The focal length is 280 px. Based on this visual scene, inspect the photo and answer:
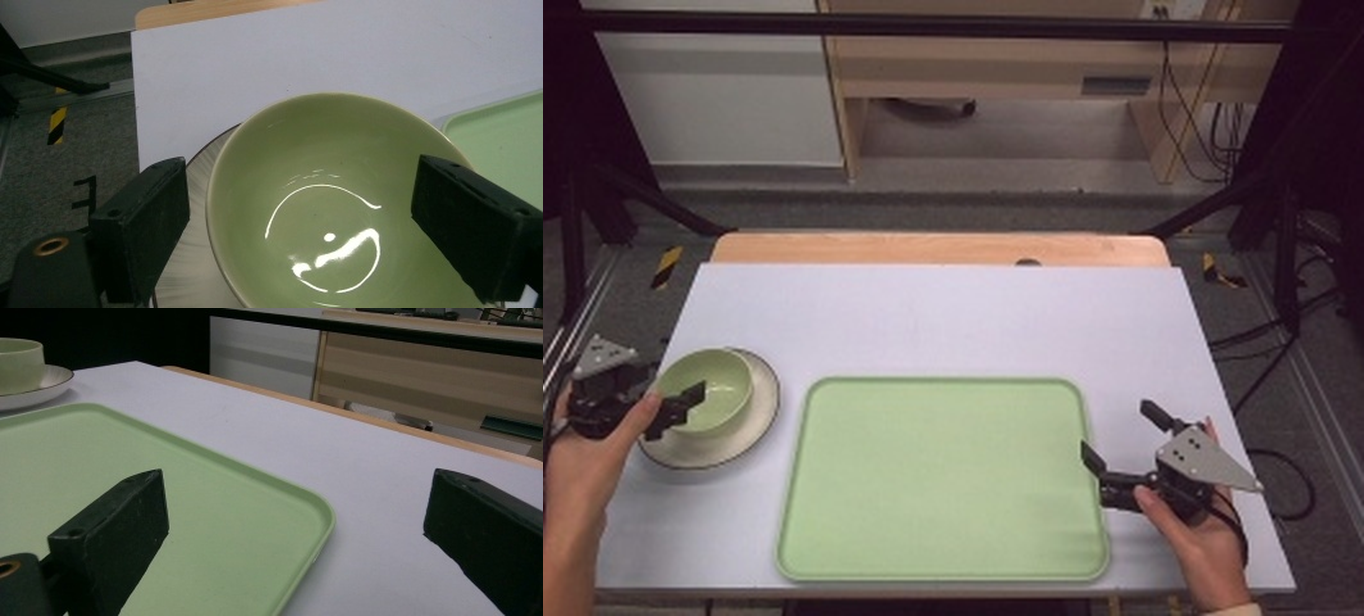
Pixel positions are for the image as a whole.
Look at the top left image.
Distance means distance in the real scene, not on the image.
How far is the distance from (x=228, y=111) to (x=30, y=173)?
3.621ft

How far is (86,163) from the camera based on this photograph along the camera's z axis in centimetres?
100.3

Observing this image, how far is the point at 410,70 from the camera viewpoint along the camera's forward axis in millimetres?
279

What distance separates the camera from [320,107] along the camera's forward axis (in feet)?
0.502

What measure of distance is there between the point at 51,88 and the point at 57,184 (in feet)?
1.741

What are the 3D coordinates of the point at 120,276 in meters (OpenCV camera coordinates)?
(-0.035, 0.028, 0.063)

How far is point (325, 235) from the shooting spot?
16.6 cm

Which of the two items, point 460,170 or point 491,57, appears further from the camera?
point 491,57

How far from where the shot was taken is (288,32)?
0.315 m

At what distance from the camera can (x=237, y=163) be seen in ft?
0.459

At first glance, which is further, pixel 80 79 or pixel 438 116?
pixel 80 79

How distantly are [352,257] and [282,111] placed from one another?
0.093 m

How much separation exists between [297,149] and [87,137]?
115.9 centimetres

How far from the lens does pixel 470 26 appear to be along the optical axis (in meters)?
0.327

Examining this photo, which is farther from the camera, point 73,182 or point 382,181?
point 73,182

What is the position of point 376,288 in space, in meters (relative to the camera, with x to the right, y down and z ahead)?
(0.056, 0.073, 0.149)

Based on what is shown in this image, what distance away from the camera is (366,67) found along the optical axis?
28.2 centimetres
